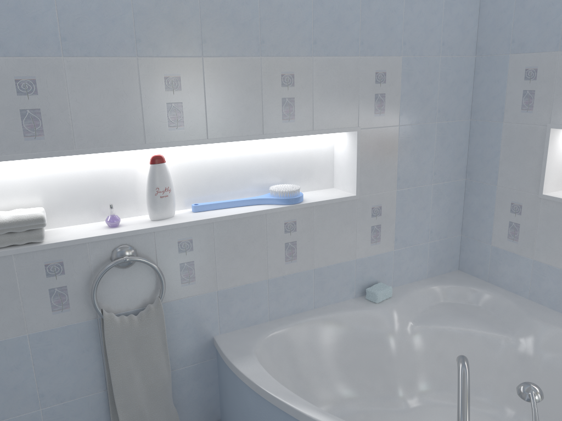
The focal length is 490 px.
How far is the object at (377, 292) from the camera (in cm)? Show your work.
Edge pixels: (366, 299), (391, 286)
True span ~ 14.8 cm
Apparent span = sqrt((391 - 366)**2 + (299 - 286)**2) = 28 px
Depth = focal length * true span / apparent span = 490 * 14.8 / 28 = 259.0 cm
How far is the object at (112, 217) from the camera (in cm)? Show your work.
Edge pixels: (113, 204), (107, 225)
True span ~ 8.8 cm
Apparent span = sqrt((113 - 107)**2 + (225 - 204)**2) = 22 px
Depth = focal length * true span / apparent span = 490 * 8.8 / 22 = 196.0 cm
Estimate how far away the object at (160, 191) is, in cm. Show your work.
Edge pixels: (157, 154), (162, 219)
True span ~ 27.6 cm
Apparent span = sqrt((162 - 157)**2 + (219 - 154)**2) = 65 px
Depth = focal length * true span / apparent span = 490 * 27.6 / 65 = 208.1 cm
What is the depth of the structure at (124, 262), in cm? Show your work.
Edge pixels: (92, 285), (165, 285)
True span ~ 29.4 cm
Apparent span = 165 - 92 = 73 px
Depth = focal length * true span / apparent span = 490 * 29.4 / 73 = 197.3 cm
